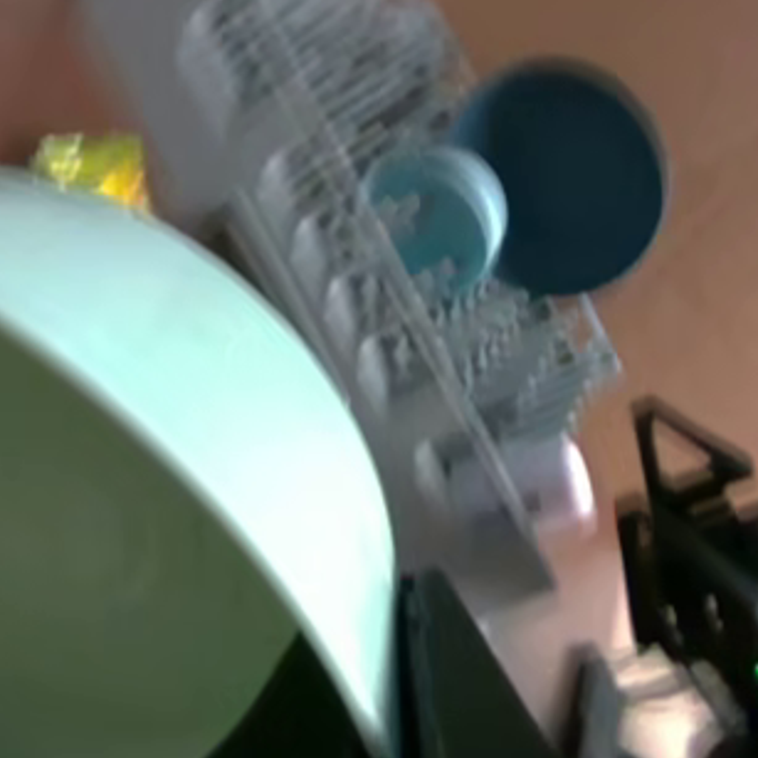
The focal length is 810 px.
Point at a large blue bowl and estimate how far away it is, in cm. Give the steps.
Position in the image: (554, 122)
Endpoints: (528, 62), (606, 283)
Span in the image = √((606 - 528)² + (283 - 62)²) = 234 px
Real span ≈ 19.2 cm
Depth = focal length · real span / span in the image = 810 · 19.2 / 234 = 66.5 cm
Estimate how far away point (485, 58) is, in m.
0.96
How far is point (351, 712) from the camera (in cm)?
6.2
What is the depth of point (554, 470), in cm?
55.3
